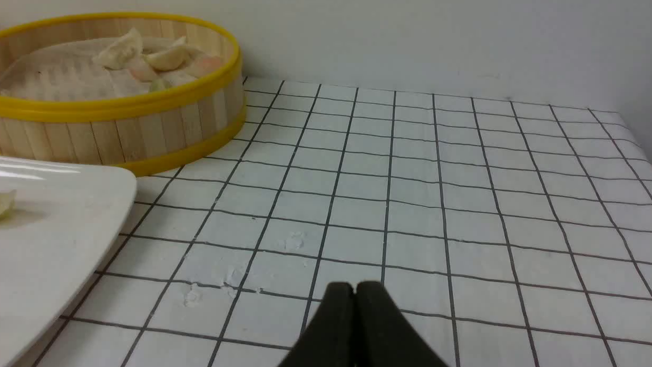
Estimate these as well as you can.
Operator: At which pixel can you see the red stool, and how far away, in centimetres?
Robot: This photo doesn't show any red stool.
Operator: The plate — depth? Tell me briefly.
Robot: About 35.2 centimetres.
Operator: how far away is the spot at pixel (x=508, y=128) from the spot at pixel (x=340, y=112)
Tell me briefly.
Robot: approx 18.9 centimetres
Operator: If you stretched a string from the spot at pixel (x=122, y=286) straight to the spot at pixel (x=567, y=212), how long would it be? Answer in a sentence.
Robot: I get 35.5 centimetres.
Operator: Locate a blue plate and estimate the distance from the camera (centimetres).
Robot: I can't spot any blue plate.
